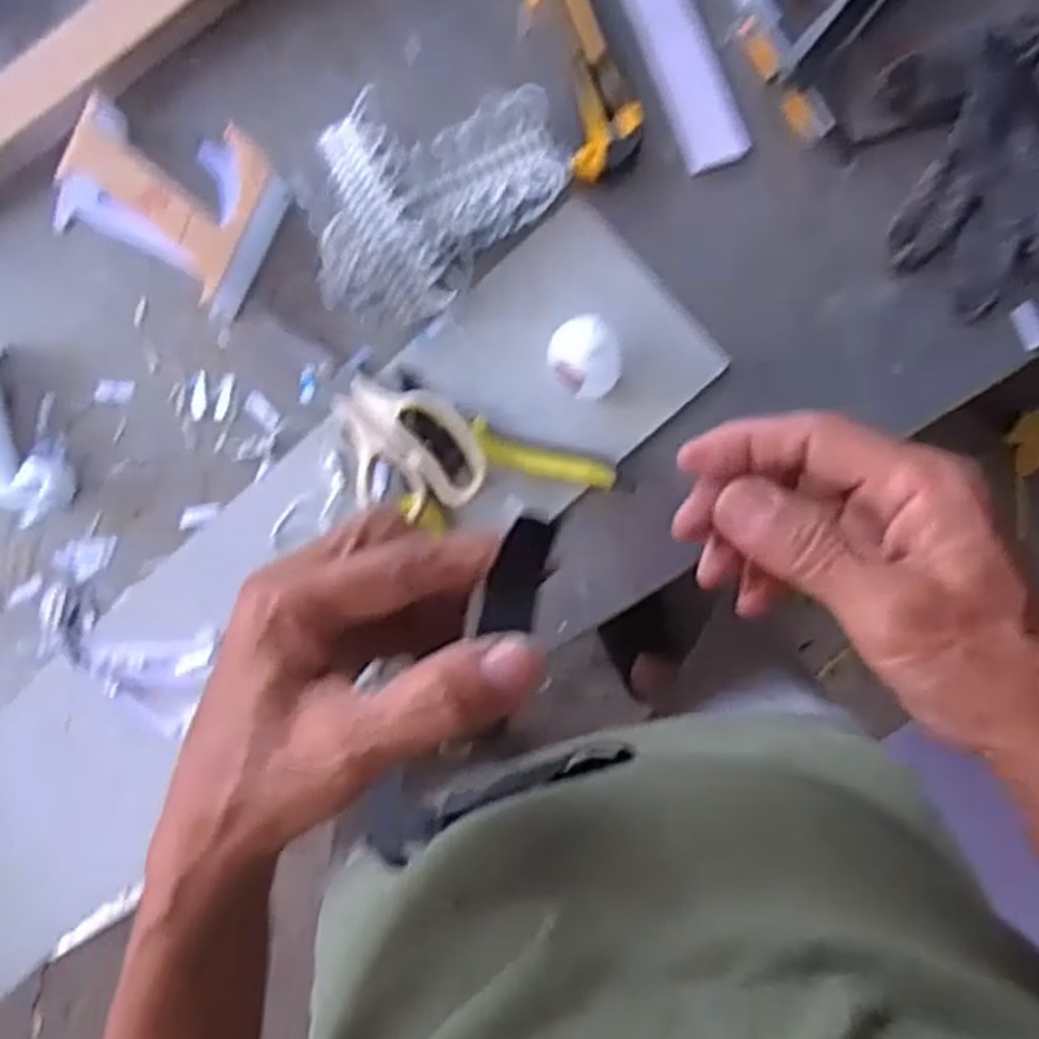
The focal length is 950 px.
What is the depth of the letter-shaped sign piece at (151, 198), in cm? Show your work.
Edge pixels: (68, 142), (272, 244)
Physical size ≈ 14.0 cm
Apparent size = √((272 − 68)² + (244 − 142)²) = 228 px
Depth = focal length × physical size / apparent size = 950 × 14.0 / 228 = 58.3 cm
